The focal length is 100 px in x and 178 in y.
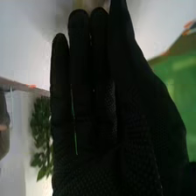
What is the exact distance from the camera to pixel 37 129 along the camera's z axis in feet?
8.228

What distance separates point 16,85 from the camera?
0.581 ft

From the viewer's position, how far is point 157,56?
0.263 meters

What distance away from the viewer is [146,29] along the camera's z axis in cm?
15.6

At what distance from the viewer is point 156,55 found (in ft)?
0.840

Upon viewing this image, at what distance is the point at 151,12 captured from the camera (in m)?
0.129

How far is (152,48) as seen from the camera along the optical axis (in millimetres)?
216

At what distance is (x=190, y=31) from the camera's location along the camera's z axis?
0.189 m

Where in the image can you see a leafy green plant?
(40, 133)
